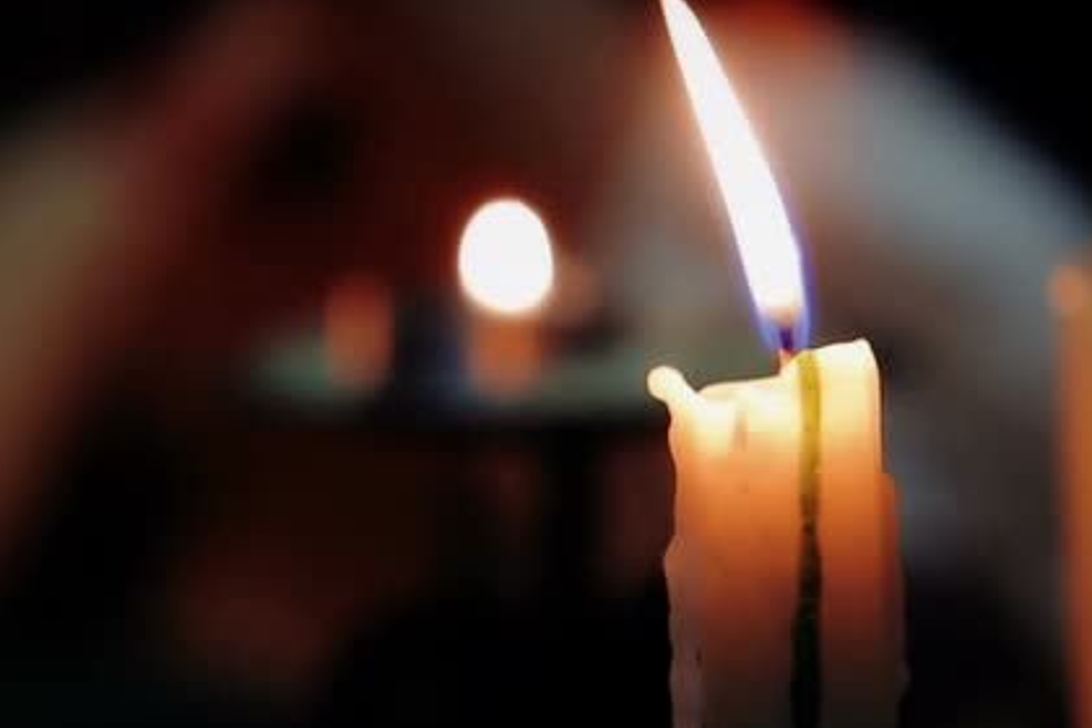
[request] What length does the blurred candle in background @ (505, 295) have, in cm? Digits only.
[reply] 6.0
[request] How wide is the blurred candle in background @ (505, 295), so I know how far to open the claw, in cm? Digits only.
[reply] 2.6
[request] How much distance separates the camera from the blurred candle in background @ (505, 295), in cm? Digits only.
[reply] 87.3
